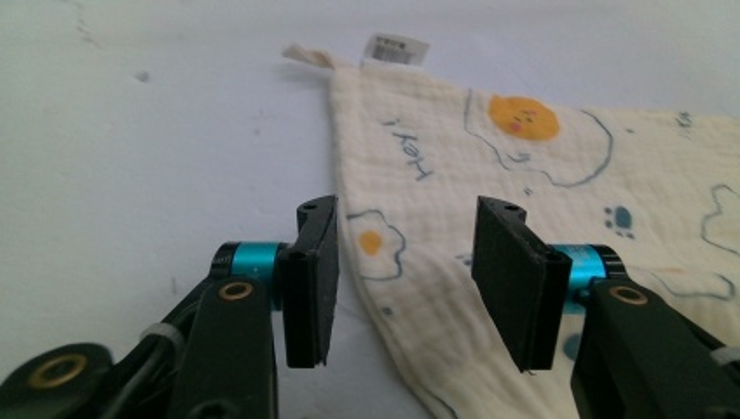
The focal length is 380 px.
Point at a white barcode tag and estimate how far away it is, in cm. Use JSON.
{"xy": [391, 48], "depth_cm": 21.2}
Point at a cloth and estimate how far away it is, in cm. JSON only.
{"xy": [620, 178], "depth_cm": 18.4}
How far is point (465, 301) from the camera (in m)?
0.112
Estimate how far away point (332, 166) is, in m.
0.156
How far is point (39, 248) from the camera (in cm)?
11.7
